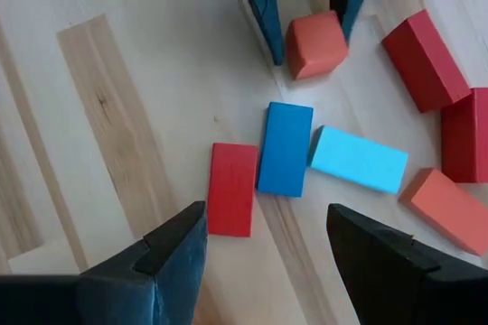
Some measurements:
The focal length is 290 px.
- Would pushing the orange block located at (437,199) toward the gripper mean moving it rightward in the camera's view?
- No
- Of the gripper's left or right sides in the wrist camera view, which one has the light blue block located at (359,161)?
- Right
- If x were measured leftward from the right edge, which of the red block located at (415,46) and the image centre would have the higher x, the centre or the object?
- The centre
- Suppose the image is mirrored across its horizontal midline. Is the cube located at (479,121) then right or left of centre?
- Right
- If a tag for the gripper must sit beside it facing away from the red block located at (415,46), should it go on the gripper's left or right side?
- Left
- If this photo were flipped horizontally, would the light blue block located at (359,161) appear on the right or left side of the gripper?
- Left
